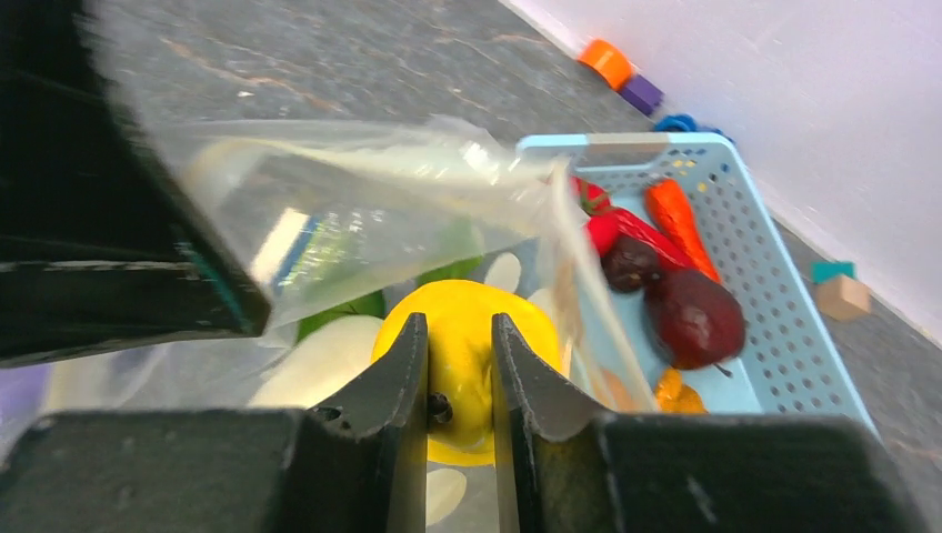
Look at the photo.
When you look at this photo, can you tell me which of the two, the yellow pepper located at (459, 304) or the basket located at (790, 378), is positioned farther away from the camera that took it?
basket
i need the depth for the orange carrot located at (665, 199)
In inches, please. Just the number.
17.5
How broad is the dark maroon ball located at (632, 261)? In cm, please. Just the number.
4.6
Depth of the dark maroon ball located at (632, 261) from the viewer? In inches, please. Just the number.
15.7
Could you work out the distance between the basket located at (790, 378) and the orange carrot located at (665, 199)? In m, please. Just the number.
0.181
